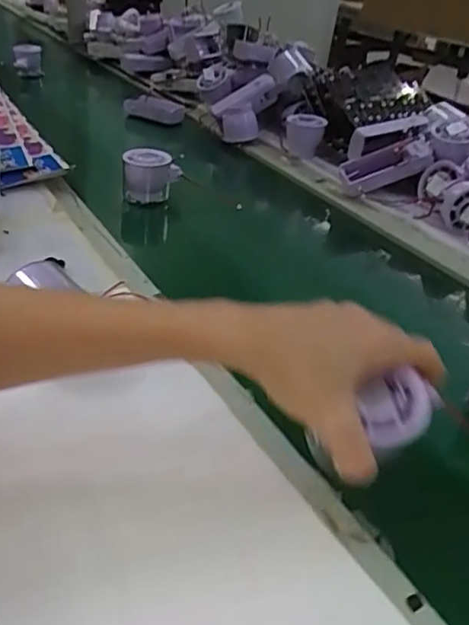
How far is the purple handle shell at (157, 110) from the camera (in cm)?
104.6
